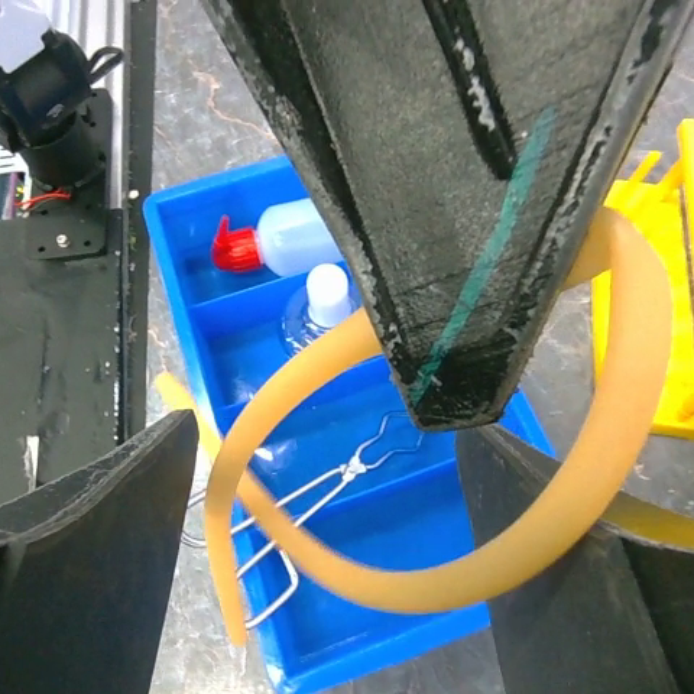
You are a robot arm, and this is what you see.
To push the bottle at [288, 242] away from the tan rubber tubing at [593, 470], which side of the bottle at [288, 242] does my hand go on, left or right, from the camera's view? Right
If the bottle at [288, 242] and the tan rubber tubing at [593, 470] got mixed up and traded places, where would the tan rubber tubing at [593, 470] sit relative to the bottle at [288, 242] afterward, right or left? Left
